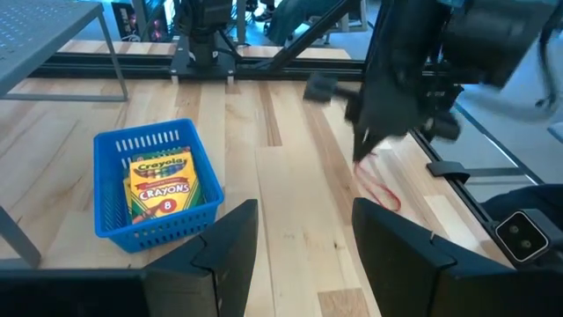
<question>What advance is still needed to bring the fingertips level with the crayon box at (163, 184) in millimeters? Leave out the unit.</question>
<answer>192</answer>
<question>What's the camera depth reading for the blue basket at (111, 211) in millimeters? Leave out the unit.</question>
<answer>284</answer>
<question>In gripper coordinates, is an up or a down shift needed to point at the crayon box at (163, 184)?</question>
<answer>down</answer>
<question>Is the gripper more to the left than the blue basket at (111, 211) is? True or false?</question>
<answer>false</answer>
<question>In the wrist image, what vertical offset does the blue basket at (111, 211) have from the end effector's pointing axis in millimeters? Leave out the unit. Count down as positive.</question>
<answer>89</answer>
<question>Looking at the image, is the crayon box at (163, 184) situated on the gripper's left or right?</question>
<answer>left</answer>
